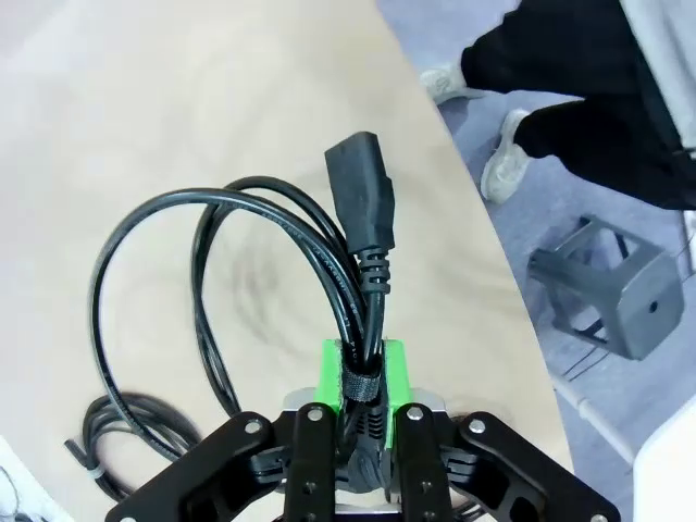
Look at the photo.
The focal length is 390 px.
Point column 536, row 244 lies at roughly 1188 mm from the camera.
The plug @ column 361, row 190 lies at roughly 145 mm from the camera.
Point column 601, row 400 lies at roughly 1364 mm from the camera.
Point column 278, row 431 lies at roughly 105 mm from the camera.
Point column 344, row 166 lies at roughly 150 mm from the camera.
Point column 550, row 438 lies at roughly 343 mm from the camera.
